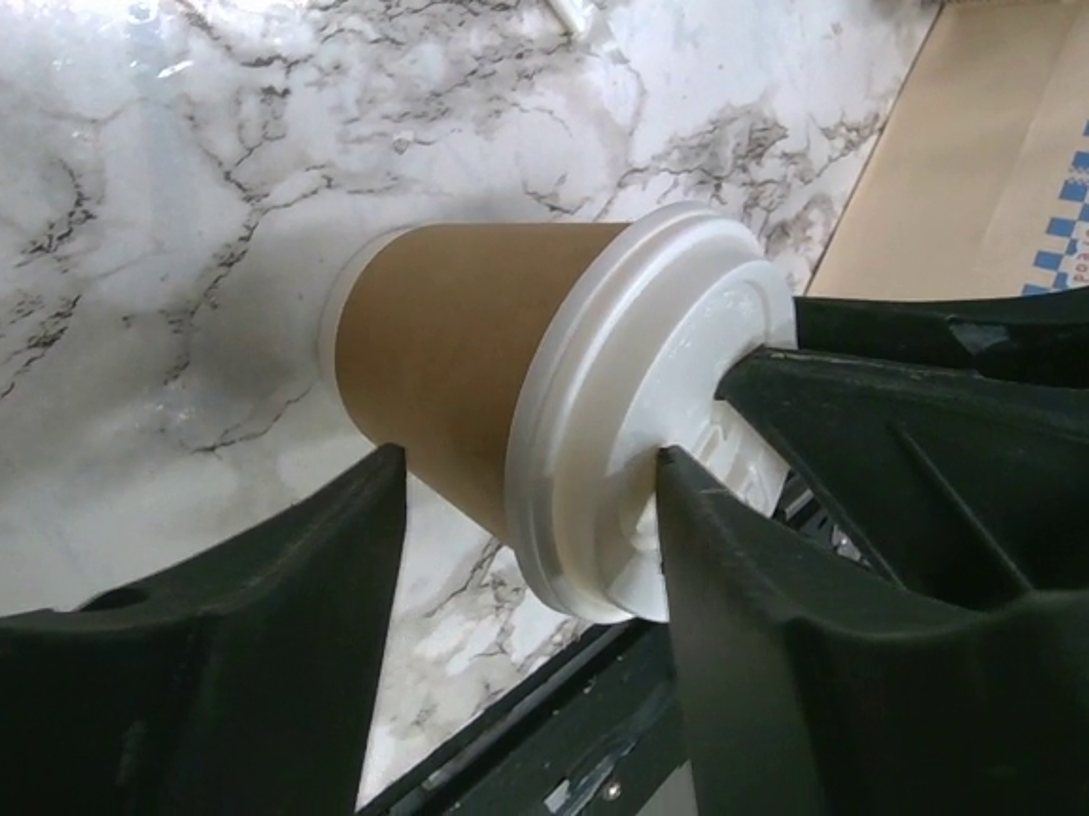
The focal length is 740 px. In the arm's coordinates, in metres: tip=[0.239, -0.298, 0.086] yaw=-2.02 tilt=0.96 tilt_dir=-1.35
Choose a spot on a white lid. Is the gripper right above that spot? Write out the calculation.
White lid: pixel (679, 297)
Going straight down, the gripper lands at: (529, 464)
Gap right in the picture ≈ 0.015 m
Gap up in the picture ≈ 0.035 m
Picture right, in the arm's axes = (cos(yaw), sin(yaw)) = (cos(-2.02), sin(-2.02)) = (-0.434, -0.901)
Picture up, in the arm's axes = (-sin(yaw), cos(yaw)) = (0.901, -0.434)
Move = gap right × picture right + gap up × picture up = 0.015 × (-0.434, -0.901) + 0.035 × (0.901, -0.434) = (0.025, -0.029) m
Goal = tip + move = (0.239, -0.298) + (0.025, -0.029) = (0.264, -0.327) m
Length of the move = √(0.025² + (-0.029)²) = 0.038 m
Lined up (within 0.02 m)? 0.038 ≥ 0.02, so no
